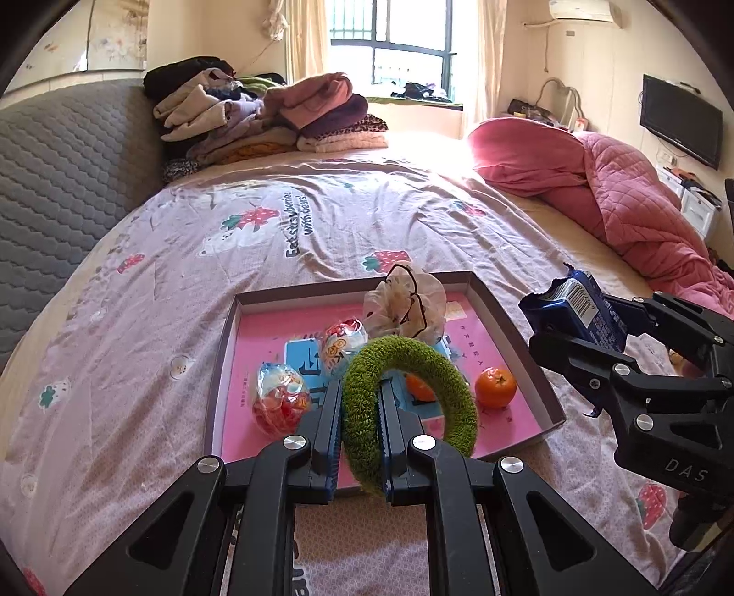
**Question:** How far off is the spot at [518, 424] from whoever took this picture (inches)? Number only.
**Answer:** 8.5

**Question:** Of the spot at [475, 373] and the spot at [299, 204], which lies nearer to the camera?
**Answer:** spot at [475, 373]

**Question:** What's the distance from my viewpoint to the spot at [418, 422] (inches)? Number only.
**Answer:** 3.6

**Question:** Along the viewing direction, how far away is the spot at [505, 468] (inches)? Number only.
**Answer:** 2.5

